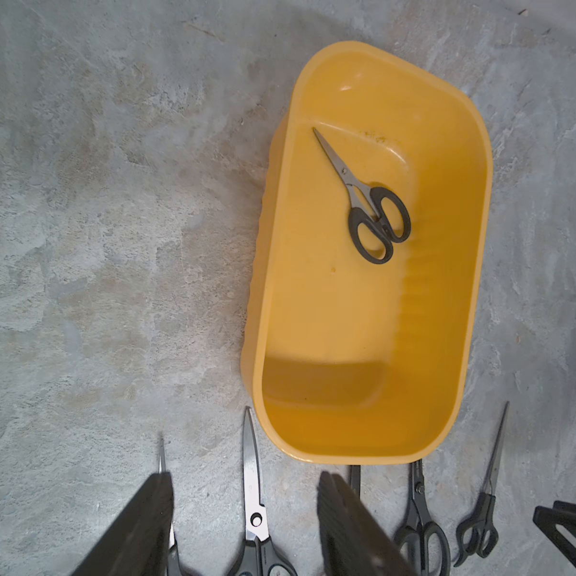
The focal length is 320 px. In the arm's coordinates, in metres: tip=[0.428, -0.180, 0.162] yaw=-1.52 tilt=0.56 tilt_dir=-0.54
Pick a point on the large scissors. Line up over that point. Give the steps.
Large scissors: at (380, 226)
Where the gripper would land: (182, 372)
Gap right in the picture ≈ 0.163 m
Gap up in the picture ≈ 0.106 m
Picture right, in the arm's axes = (cos(yaw), sin(yaw)) = (cos(-1.52), sin(-1.52)) = (0.051, -0.999)
Picture up, in the arm's axes = (-sin(yaw), cos(yaw)) = (0.999, 0.051)
Move = gap right · picture right + gap up · picture up = 0.163 · (0.051, -0.999) + 0.106 · (0.999, 0.051) = (0.114, -0.157) m
Goal = tip + move = (0.428, -0.180) + (0.114, -0.157) = (0.542, -0.337) m
Length of the move = √(0.114² + (-0.157)²) = 0.194 m
Lined up before moving (within 0.02 m)? 0.194 ≥ 0.02, so no
